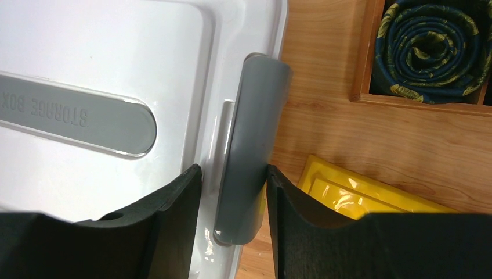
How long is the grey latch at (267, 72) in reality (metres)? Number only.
0.102
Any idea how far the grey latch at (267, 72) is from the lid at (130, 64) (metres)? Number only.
0.081
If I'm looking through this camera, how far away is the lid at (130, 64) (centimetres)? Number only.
14.6
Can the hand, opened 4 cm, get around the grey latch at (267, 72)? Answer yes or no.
yes
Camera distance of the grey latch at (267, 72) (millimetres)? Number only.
127
